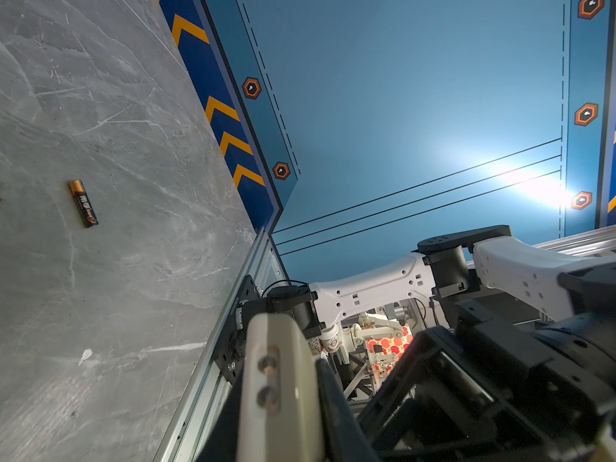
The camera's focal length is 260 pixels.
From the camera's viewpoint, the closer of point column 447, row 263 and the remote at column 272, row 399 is the remote at column 272, row 399.
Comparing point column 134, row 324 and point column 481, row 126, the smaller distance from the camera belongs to point column 134, row 324.
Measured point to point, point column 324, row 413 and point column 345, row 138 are twenty-five inches apart.
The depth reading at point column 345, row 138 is twenty-five inches.
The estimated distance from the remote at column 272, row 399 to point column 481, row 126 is twenty-nine inches.
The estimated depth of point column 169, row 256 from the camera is thirteen inches.
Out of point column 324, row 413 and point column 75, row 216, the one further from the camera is point column 75, row 216.
